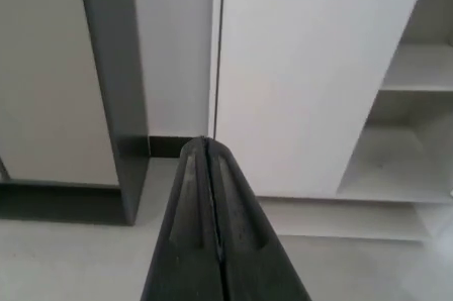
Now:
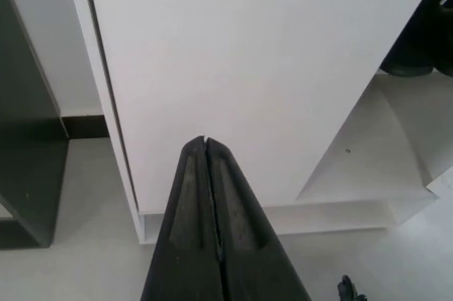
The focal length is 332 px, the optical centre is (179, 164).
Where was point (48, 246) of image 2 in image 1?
[132, 226]
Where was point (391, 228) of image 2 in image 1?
[427, 243]
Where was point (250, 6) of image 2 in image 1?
[305, 25]
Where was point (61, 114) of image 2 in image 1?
[149, 134]
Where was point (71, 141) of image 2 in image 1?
[151, 159]
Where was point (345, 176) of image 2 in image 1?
[378, 181]
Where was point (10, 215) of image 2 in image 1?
[116, 185]
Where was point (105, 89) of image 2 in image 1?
[213, 76]
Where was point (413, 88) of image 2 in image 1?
[432, 119]
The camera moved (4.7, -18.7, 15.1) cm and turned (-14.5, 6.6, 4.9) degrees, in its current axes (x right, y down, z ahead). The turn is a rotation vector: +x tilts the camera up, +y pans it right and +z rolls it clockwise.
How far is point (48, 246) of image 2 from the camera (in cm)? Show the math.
Match in image 1: (132, 226)
Lens distortion: small
Without the rotation = (132, 226) rotated by (14.5, -6.6, -4.9) degrees = (95, 147)
Parallax in y = 147 - 246 = -99 px
Pixels from centre = 147 - 164 = -17 px
Depth = (focal length * move down - pixels from centre * move ahead) / parallax = (332 * (-18.7) - (-17) * 15.1) / (-99) = (-6208.4 - (-256.7)) / (-99) = -5951.7 / (-99) = 60.1 cm
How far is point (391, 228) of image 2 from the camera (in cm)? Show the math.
Match in image 1: (427, 243)
Lens distortion: small
Without the rotation = (427, 243) rotated by (14.5, -6.6, -4.9) degrees = (370, 137)
Parallax in y = 137 - 228 = -91 px
Pixels from centre = 137 - 164 = -27 px
Depth = (focal length * move down - pixels from centre * move ahead) / parallax = (332 * (-18.7) - (-27) * 15.1) / (-91) = (-6208.4 - (-407.7)) / (-91) = -5800.7 / (-91) = 63.7 cm
